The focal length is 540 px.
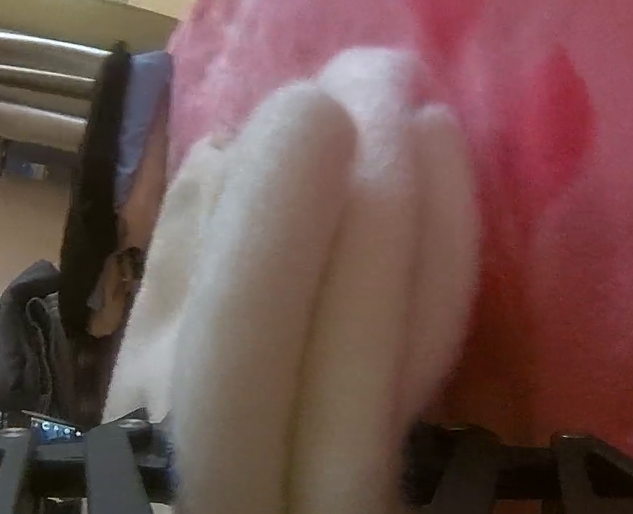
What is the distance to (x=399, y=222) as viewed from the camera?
0.10m

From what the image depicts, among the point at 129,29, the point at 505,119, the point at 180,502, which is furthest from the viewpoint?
the point at 129,29

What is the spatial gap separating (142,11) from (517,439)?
2056mm

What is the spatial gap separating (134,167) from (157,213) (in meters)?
0.05

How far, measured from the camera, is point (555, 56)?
151 millimetres

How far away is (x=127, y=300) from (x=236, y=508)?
0.45m

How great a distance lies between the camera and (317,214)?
0.09m

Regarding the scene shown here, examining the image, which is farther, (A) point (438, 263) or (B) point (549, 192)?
(B) point (549, 192)

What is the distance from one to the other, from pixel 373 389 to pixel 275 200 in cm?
3.6

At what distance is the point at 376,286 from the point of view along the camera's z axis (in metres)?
0.09

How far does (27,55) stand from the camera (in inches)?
58.50

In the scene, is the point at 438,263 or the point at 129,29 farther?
the point at 129,29

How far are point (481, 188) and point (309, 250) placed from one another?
9.9 centimetres

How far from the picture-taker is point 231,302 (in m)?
0.09

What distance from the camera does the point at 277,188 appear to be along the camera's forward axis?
9.2 cm

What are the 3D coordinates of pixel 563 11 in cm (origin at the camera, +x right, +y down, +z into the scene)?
(8.1, -8.0, 14.8)

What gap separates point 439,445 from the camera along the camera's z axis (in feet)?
0.30

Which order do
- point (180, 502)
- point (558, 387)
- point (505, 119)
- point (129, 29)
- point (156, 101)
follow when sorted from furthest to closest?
point (129, 29), point (156, 101), point (505, 119), point (558, 387), point (180, 502)

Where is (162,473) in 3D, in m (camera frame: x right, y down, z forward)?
(-0.026, 0.038, 0.086)

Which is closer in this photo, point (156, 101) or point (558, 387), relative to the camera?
point (558, 387)

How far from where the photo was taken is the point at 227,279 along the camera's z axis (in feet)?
0.30

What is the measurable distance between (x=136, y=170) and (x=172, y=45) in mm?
198

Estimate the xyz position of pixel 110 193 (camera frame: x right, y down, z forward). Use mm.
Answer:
(-181, -57, 450)
